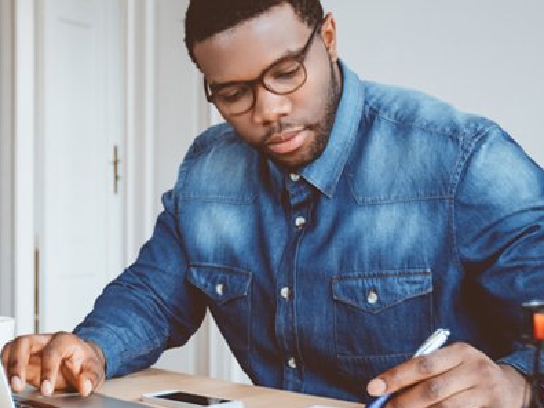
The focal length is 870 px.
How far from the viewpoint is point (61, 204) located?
365 centimetres

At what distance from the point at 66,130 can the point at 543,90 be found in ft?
6.96

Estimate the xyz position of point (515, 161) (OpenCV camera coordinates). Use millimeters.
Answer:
(352, -61, 1250)

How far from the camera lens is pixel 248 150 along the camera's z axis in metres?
1.56

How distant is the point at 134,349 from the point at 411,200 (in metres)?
0.48

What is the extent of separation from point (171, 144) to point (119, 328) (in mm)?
2175

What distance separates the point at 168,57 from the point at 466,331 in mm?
2410

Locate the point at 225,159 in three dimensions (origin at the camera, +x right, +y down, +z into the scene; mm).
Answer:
(-85, -81, 1576)

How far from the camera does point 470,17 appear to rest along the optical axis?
236 centimetres

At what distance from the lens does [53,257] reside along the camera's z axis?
362cm

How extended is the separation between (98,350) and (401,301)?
453mm

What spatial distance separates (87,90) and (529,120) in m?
2.10

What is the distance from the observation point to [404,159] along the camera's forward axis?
53.5 inches

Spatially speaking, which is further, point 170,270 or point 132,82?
point 132,82

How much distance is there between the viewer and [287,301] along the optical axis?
137cm

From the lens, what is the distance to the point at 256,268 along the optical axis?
1.43 meters

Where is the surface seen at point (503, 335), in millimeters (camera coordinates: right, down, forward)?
(346, 196, 1300)

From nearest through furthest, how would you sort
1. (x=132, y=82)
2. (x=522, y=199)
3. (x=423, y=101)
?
1. (x=522, y=199)
2. (x=423, y=101)
3. (x=132, y=82)

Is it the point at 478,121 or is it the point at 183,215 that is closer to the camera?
the point at 478,121

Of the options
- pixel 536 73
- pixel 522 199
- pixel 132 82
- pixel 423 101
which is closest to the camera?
pixel 522 199

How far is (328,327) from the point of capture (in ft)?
4.39

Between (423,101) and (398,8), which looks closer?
(423,101)

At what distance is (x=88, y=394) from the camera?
1146 mm
